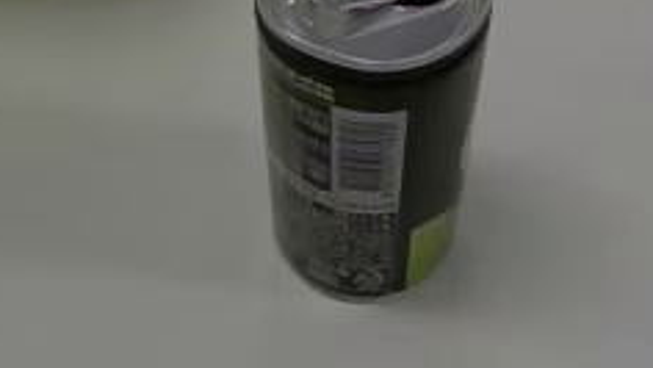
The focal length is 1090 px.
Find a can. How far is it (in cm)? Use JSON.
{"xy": [369, 103], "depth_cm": 22.8}
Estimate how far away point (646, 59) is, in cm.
34.6
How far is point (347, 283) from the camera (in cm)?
28.5
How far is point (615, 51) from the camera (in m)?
0.348
